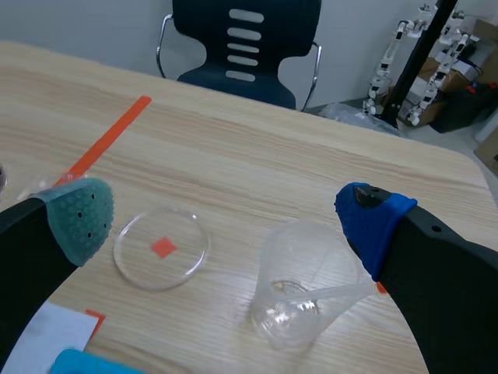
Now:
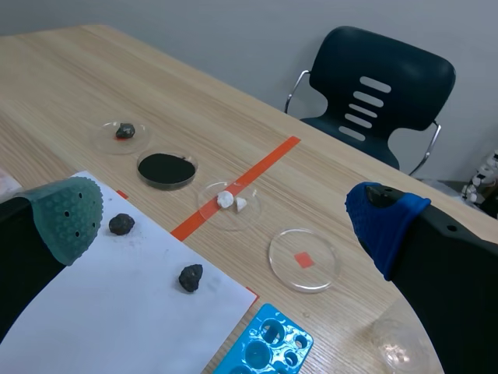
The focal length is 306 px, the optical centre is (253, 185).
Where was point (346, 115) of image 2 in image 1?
[229, 57]
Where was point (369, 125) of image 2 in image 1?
[255, 62]
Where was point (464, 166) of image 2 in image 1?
[359, 82]
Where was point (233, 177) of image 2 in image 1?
[62, 169]
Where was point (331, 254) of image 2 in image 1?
[196, 228]
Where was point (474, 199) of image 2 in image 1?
[373, 111]
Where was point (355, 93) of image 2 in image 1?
[229, 31]
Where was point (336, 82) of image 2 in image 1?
[205, 22]
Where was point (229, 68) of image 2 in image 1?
[81, 32]
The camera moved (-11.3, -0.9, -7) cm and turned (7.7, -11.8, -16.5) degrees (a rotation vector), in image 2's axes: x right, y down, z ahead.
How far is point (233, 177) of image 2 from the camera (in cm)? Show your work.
Same point in image 1: (62, 169)
Lens distortion: small
With the camera's turn undone = (62, 169) rotated by (-7.7, 11.8, 16.5) degrees = (146, 170)
Parallax in x = 146 - 233 = -87 px
Pixels from centre = 146 - 253 = -107 px
Depth = (focal length · move right - pixels from centre · move ahead) / parallax = (306 · (-11.3) - (-107) · (-7)) / (-87) = (-3457.8 - 749) / (-87) = -4206.8 / (-87) = 48.4 cm
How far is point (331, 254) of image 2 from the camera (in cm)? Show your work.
Same point in image 1: (196, 228)
Lens distortion: small
With the camera's turn undone = (196, 228) rotated by (-7.7, 11.8, 16.5) degrees = (242, 260)
Parallax in x = 242 - 331 = -89 px
Pixels from centre = 242 - 253 = -11 px
Depth = (focal length · move right - pixels from centre · move ahead) / parallax = (306 · (-11.3) - (-11) · (-7)) / (-89) = (-3457.8 - 77) / (-89) = -3534.8 / (-89) = 39.7 cm
